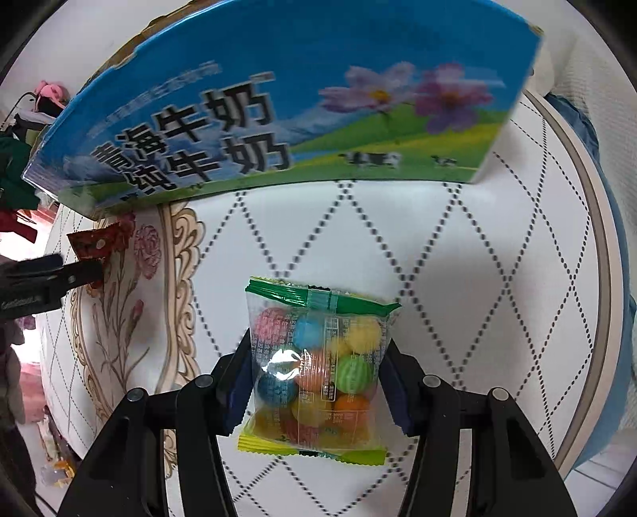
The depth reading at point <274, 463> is 13.2 centimeters.
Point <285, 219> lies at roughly 16.1 centimeters from the camera.
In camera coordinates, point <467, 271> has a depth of 13.5 centimeters.
